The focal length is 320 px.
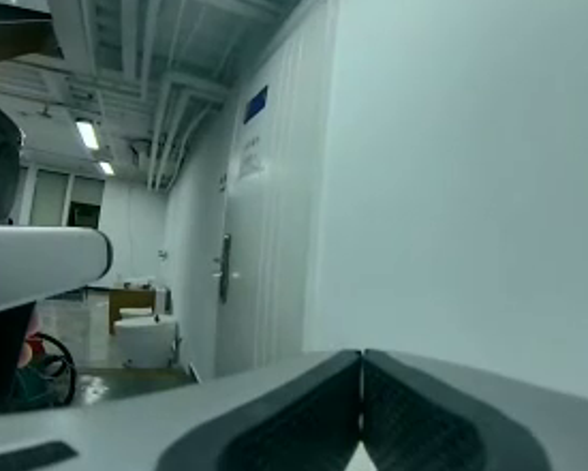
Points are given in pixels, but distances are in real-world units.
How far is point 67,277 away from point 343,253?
2.032ft

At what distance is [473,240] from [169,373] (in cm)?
286.4

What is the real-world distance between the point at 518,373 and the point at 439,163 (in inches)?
13.20

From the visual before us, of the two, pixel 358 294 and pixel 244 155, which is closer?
pixel 358 294

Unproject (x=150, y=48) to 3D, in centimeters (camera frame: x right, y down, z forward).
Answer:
(-88.5, -105.8, 170.1)

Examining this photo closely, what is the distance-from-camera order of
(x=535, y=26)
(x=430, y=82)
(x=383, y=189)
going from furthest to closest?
1. (x=383, y=189)
2. (x=430, y=82)
3. (x=535, y=26)

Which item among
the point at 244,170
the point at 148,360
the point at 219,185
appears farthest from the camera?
the point at 148,360

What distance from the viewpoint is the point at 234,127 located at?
1.729m

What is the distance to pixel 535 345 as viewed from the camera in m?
0.323

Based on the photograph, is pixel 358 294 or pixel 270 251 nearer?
pixel 358 294

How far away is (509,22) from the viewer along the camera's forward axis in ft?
1.149

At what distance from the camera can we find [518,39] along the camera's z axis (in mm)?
340

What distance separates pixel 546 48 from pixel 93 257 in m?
0.519

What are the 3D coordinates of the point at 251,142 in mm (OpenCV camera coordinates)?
(-196, -403, 1401)

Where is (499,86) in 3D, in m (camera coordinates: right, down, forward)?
(0.292, -0.214, 0.375)

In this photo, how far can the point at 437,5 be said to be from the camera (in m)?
0.484

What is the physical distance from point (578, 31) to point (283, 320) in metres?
0.946

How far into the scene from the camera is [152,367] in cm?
298.8

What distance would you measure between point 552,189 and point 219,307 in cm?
154.7

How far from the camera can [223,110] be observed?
2149 mm

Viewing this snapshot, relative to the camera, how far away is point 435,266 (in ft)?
1.567

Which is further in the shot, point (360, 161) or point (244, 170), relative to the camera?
point (244, 170)

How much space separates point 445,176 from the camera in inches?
18.36
